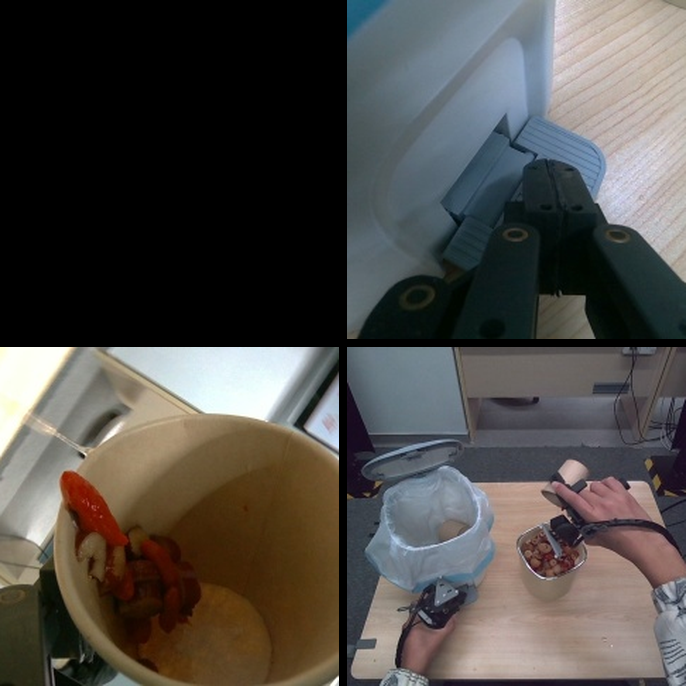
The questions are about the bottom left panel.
Could you tell me how far apart the point at (230, 374) and the paper cup located at (271, 522) really are in m? No need to be exact. Leave out the unit.
1.5
distance camera the point at (302, 368)
(in m) No need to be exact. Leave out the unit.
1.4
From this vantage point, how far off is the point at (199, 395) in m? No need to be exact. Leave out the unit.
1.4
I'm trying to figure out if the paper cup located at (271, 522) or the point at (29, 565) is closer to the camera. Which?
paper cup located at (271, 522)
Please estimate how far the point at (302, 368) lies from the point at (239, 488). (in m) No need to be exact. Leave out the unit.
1.5
camera to the point at (332, 582) distance pls
(in m) No need to be exact. Leave out the unit.
0.1
So how far is the point at (29, 565) from the point at (332, 582) in m? No need to be exact. Leave out the unit.
1.6
